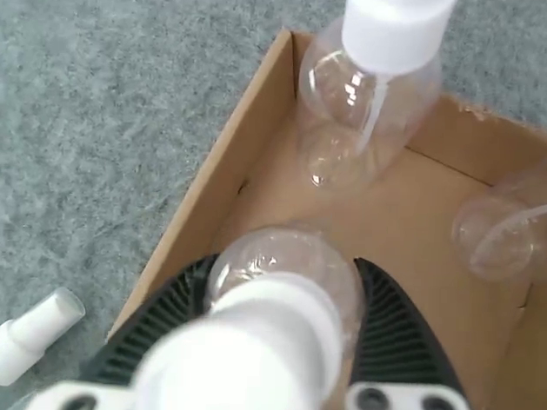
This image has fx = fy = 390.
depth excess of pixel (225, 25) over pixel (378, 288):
13 centimeters
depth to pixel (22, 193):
22 centimeters
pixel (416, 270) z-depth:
20 centimeters
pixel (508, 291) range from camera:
20 centimeters
